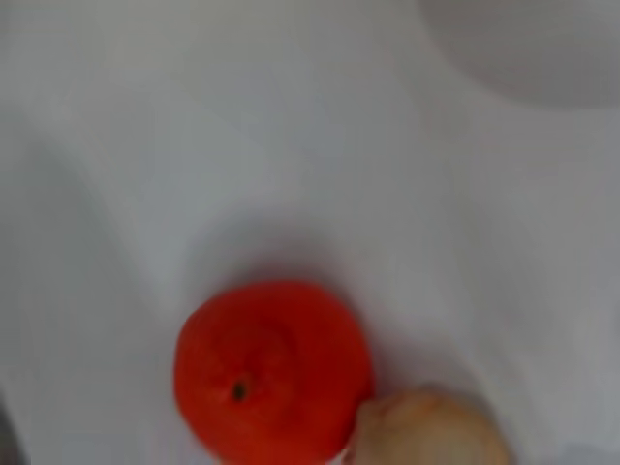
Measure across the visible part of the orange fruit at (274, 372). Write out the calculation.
Physical size ≈ 7.8 cm
Opposite edges: (174, 372), (372, 372)
Apparent size = 372 − 174 = 198 px
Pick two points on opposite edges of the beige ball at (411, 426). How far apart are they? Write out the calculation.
Physical size ≈ 5.7 cm
Opposite edges: (356, 426), (495, 426)
Apparent size = 495 − 356 = 139 px
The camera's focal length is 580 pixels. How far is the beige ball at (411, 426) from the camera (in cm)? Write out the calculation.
Depth = focal length × physical size / apparent size = 580 × 5.7 / 139 = 23.8 cm
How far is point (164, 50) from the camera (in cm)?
28.8
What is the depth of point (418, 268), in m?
0.25
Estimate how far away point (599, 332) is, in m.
0.24
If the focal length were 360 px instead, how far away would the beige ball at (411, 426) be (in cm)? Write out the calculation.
Depth = focal length × physical size / apparent size = 360 × 5.7 / 139 = 14.8 cm
